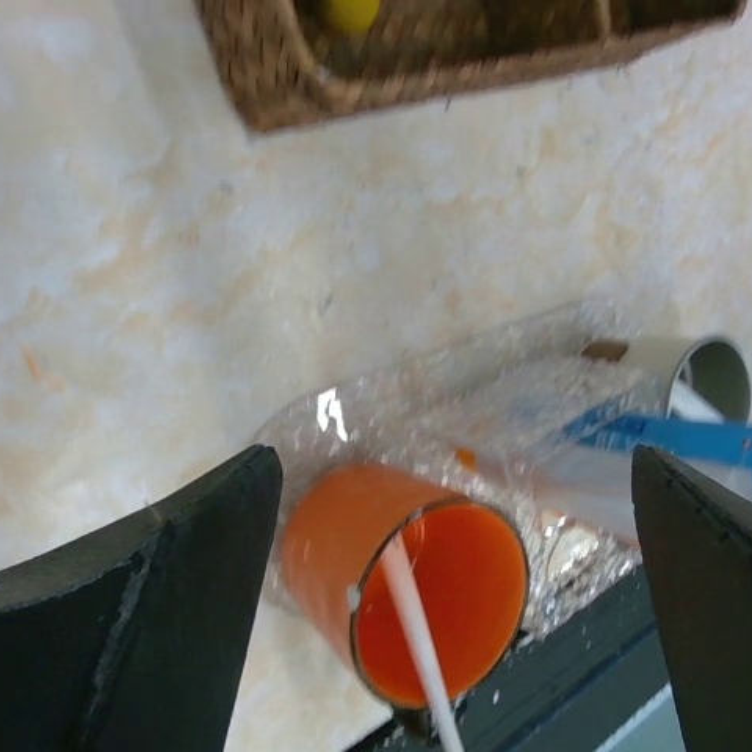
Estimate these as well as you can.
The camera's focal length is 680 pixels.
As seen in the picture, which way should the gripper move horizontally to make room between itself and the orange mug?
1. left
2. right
2.
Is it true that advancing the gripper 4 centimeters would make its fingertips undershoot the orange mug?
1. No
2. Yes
2.
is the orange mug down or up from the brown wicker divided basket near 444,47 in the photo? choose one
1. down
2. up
1.
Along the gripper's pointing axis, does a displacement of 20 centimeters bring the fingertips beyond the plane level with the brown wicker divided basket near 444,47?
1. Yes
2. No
2.
